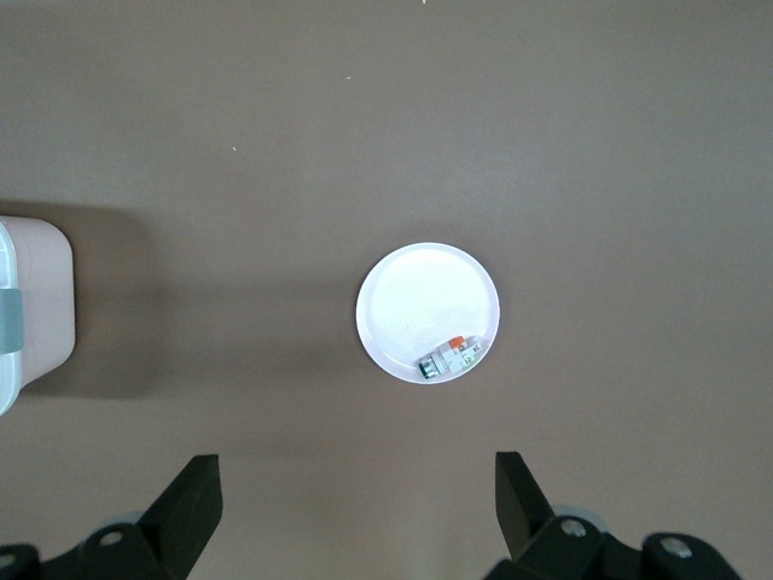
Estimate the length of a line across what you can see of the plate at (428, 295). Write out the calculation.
Actual span: about 18.4 cm
Opposite edges: (356, 313), (499, 313)
Span in pixels = 499 - 356 = 143 px
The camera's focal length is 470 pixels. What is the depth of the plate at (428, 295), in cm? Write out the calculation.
Depth = focal length * actual span / span in pixels = 470 * 18.4 / 143 = 60.5 cm
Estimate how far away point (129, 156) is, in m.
0.59
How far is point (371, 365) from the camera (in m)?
0.63
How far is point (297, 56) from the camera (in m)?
0.57
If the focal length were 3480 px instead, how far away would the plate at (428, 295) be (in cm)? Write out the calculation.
Depth = focal length * actual span / span in pixels = 3480 * 18.4 / 143 = 447.8 cm
